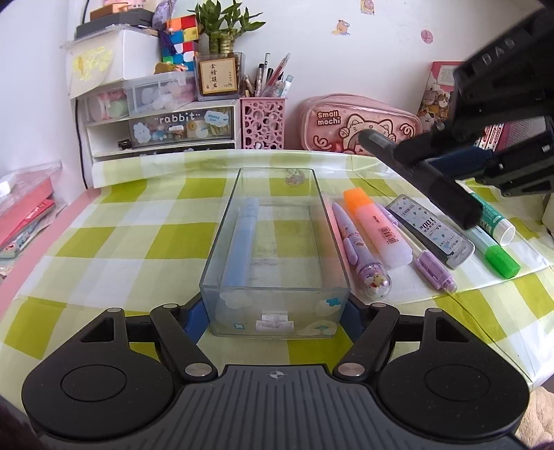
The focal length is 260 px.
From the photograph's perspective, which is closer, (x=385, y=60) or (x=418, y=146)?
(x=418, y=146)

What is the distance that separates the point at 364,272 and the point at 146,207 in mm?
241

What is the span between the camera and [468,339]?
6.3 cm

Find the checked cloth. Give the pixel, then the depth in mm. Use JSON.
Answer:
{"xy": [121, 242], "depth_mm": 214}

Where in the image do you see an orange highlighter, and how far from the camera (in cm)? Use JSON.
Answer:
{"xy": [377, 228], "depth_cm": 21.2}

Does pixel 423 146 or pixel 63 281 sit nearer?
pixel 423 146

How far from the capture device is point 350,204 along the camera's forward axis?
0.255m

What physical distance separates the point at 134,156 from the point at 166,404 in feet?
1.158

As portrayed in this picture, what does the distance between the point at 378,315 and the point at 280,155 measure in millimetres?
276

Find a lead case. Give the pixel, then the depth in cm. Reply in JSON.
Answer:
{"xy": [429, 230], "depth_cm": 21.9}

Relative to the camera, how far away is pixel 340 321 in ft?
0.410

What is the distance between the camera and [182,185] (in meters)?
0.317

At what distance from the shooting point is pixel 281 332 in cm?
13.2

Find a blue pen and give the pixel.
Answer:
[241,242]

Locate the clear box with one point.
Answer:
[275,250]

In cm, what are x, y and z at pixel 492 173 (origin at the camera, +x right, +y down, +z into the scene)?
(12.9, -3.6, 11.1)

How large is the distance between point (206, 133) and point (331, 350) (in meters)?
0.288

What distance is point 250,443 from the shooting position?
0.037 metres

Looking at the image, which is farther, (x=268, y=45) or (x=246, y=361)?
(x=268, y=45)

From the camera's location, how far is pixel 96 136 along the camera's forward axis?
0.963 ft

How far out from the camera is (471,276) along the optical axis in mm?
180

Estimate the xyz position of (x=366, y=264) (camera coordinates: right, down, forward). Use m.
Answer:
(0.064, 0.022, 0.174)

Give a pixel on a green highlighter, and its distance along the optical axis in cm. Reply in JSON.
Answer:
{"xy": [498, 256], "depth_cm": 18.3}
